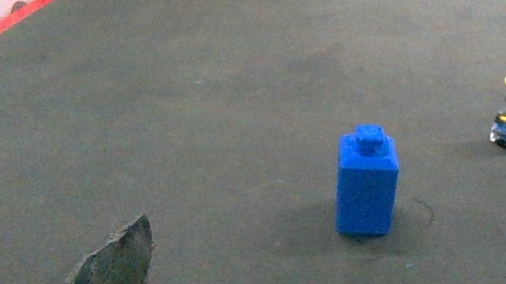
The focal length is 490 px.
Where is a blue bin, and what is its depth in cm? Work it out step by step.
Pixel: (368, 164)
Edge pixels: (337, 178), (396, 180)
Apparent size = sqrt((396 - 337)^2 + (180 - 178)^2) = 59 px
True size: about 4.6 cm
Distance = focal length * true size / apparent size = 490 * 4.6 / 59 = 38.2 cm
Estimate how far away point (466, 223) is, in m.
0.43
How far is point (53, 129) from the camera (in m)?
0.56
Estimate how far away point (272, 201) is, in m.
0.45
